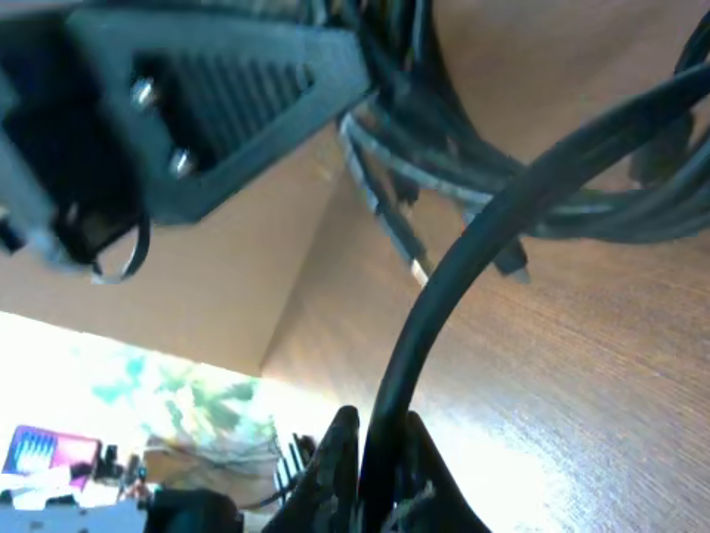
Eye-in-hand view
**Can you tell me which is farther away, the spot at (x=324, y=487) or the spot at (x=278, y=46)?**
The spot at (x=278, y=46)

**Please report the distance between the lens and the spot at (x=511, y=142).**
41.9 cm

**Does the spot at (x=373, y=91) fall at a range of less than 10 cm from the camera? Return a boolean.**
False

